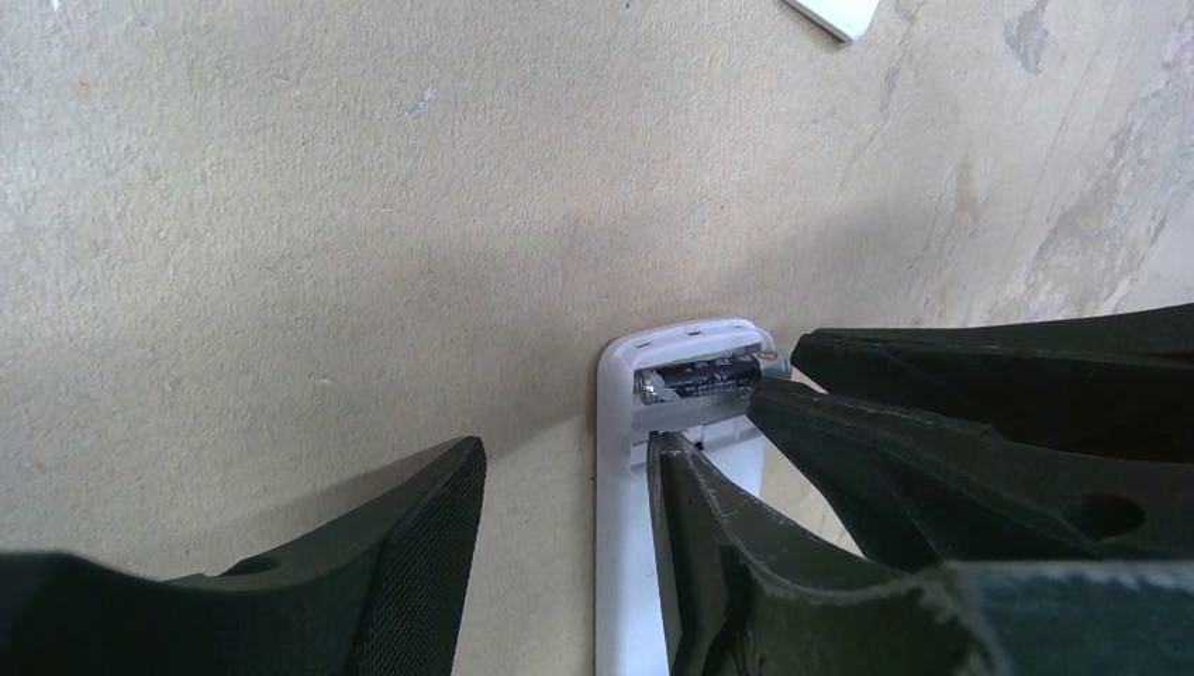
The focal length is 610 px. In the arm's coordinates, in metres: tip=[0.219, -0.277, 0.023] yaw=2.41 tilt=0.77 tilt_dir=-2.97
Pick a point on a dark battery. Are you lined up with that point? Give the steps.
Dark battery: pixel (701, 379)
Going straight down, the gripper lands at: (548, 422)
Offset right in the picture ≈ 0.039 m
Offset up in the picture ≈ 0.010 m
Picture right, in the arm's axes = (cos(yaw), sin(yaw)) = (cos(2.41), sin(2.41)) = (-0.744, 0.668)
Picture up, in the arm's axes = (-sin(yaw), cos(yaw)) = (-0.668, -0.744)
Move = offset right · picture right + offset up · picture up = 0.039 · (-0.744, 0.668) + 0.010 · (-0.668, -0.744) = (-0.036, 0.019) m
New position = tip + move = (0.219, -0.277) + (-0.036, 0.019) = (0.183, -0.258) m
Distance to move = √((-0.036)² + 0.019²) = 0.041 m
Lined up (within 0.02 m)? 0.041 ≥ 0.02, so no
